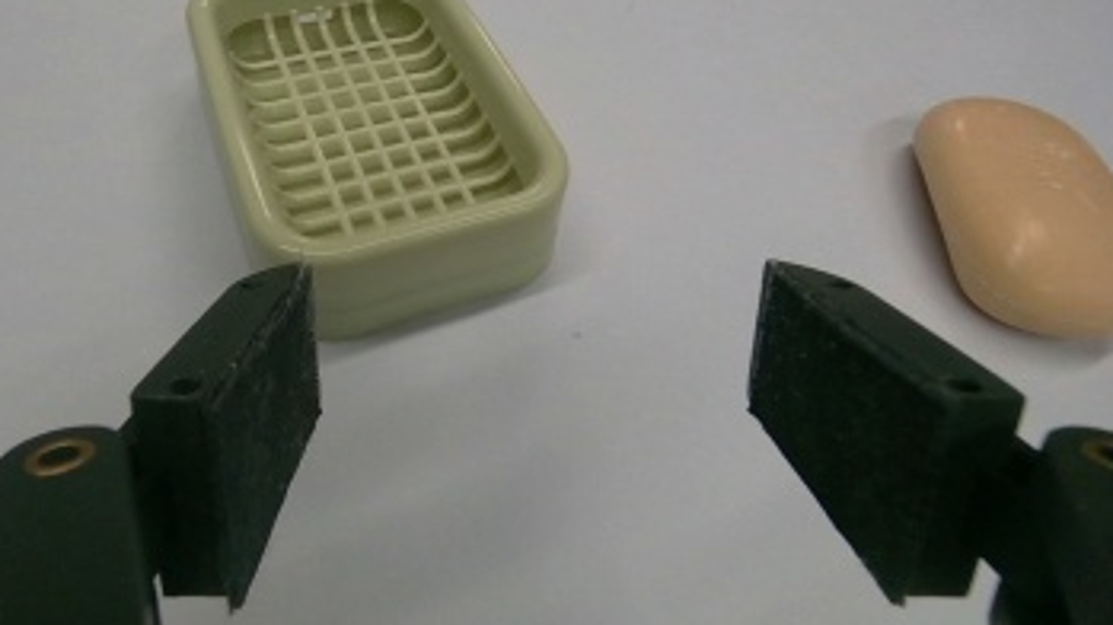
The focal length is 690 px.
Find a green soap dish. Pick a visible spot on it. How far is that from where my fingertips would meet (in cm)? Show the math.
Where the fingertips would meet: pixel (521, 314), depth ≈ 11.4 cm
Green soap dish: pixel (377, 125), depth ≈ 20.9 cm
Ahead = object depth − fingertip depth = 20.9 − 11.4 = 9.5 cm
Right of the fingertips ≈ -3.5 cm
Down from the fingertips ≈ -5.0 cm
Straight-line distance = √(ahead² + right² + down²) = √(9.5² + (-3.5)² + (-5.0)²) = 11.3 cm
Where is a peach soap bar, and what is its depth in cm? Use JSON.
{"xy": [1028, 212], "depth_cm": 19.9}
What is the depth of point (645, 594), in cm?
15.0
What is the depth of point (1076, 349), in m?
0.200
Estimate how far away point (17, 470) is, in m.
0.064
